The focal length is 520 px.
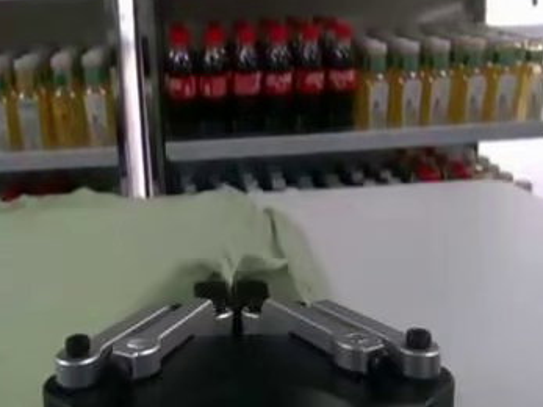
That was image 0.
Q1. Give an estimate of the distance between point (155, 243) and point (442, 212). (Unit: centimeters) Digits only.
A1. 30.8

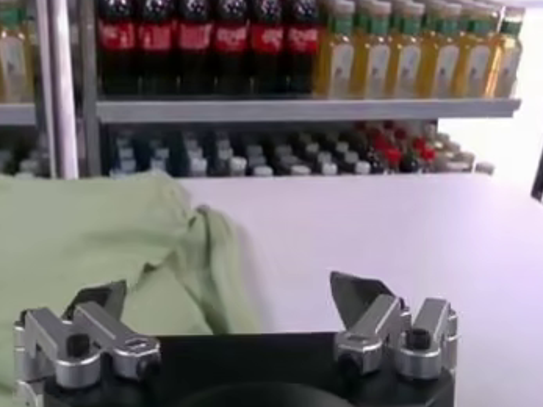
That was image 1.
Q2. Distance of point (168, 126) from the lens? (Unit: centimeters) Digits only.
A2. 121.5

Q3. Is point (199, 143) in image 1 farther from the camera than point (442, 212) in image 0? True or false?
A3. True.

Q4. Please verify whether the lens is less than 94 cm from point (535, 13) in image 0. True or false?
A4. False.

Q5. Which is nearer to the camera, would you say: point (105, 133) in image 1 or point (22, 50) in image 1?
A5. point (22, 50) in image 1

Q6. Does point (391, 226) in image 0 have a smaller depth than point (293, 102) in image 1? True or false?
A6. True.

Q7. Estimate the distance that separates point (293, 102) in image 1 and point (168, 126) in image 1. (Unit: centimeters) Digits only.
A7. 35.2

